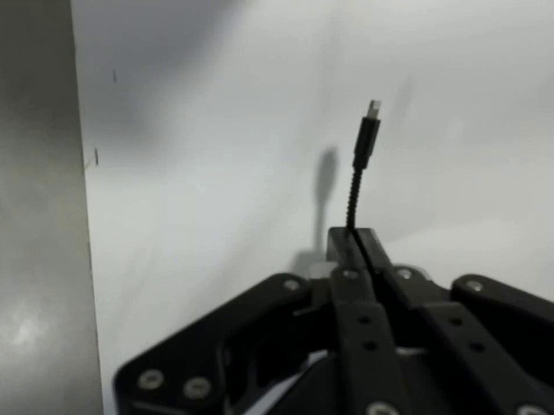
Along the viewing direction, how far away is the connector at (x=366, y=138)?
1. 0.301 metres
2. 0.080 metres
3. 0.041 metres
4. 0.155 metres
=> 4
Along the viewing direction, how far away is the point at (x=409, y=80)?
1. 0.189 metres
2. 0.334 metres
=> 1
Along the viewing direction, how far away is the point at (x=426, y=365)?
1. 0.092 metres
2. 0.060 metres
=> 1
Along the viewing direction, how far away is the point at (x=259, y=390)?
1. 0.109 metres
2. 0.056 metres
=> 1
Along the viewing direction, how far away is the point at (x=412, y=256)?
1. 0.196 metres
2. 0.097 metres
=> 1
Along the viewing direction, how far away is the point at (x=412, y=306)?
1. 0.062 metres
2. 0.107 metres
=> 2
